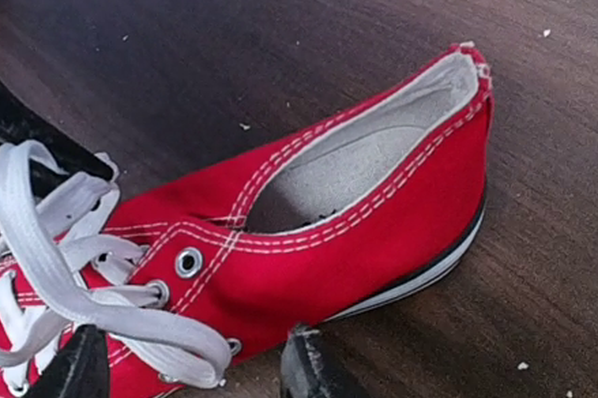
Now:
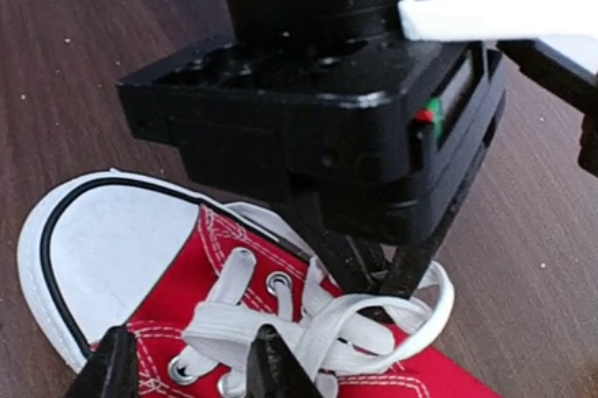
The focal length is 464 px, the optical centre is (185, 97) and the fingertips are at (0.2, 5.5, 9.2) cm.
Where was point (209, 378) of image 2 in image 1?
[30, 377]
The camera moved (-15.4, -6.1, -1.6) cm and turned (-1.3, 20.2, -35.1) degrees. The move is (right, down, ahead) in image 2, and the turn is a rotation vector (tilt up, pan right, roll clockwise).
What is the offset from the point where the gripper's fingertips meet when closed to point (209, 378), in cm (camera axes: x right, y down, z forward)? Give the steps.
Match in image 1: (30, 377)
Lens distortion: too large to triangulate
Estimated depth ≈ 12.3 cm
Right of the camera ≈ 0.7 cm
Down from the camera ≈ 8.5 cm
Offset = (right, down, depth) - fingertips = (0.7, 8.5, 12.3) - (0.2, 5.5, 9.2) = (0.5, 3.0, 3.1) cm
Between the fingers? no
